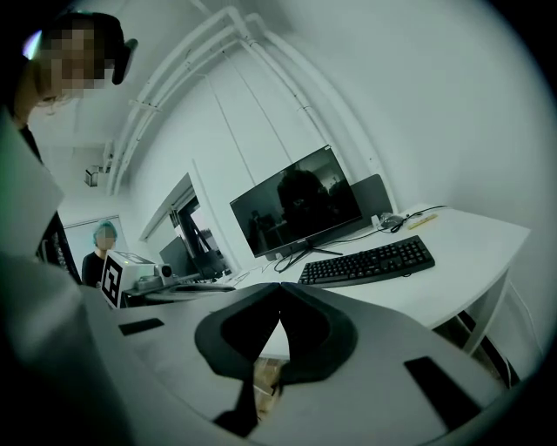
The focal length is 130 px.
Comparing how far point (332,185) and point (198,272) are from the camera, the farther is point (198,272).
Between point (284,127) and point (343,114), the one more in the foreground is point (343,114).
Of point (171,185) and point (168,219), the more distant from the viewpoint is point (168,219).
